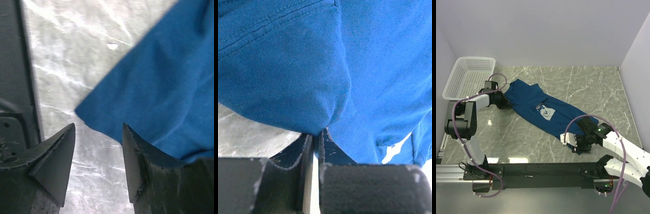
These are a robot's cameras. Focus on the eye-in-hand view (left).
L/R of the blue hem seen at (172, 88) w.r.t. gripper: Right
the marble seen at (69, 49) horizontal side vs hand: Left
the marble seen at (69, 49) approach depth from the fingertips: 57 millimeters
